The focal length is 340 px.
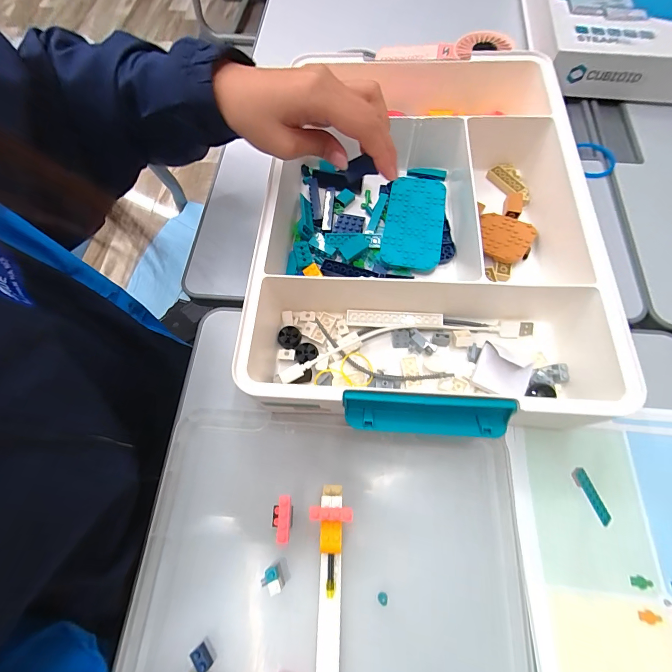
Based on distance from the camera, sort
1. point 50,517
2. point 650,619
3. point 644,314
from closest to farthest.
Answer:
point 50,517, point 650,619, point 644,314

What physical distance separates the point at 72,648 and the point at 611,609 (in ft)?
1.324

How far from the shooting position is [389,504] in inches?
11.55

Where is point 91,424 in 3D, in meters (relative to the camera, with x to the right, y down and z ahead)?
(-0.177, 0.064, 0.246)

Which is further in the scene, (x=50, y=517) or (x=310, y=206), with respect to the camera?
(x=310, y=206)

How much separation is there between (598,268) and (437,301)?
0.425 ft

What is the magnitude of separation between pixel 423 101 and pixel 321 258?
0.272 metres

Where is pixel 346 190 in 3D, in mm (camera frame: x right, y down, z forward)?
(12, -175, 407)

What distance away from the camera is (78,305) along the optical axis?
0.960ft

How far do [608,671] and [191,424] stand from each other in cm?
36.5

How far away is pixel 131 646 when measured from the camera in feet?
0.839

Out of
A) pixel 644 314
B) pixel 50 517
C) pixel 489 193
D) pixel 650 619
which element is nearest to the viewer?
pixel 50 517

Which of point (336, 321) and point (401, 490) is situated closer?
point (401, 490)

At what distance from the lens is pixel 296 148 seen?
0.871 ft

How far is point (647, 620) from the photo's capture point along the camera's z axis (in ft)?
0.805

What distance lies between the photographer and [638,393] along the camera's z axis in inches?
9.31

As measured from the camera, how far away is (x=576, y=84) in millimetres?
443

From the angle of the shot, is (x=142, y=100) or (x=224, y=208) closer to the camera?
(x=142, y=100)

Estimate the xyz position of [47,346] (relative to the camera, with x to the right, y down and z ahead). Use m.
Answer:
(-0.191, 0.007, 0.224)

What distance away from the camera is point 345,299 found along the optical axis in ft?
1.060

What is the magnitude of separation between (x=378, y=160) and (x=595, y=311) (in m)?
0.220

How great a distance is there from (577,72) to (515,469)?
0.493 m

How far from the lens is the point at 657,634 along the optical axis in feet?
0.792
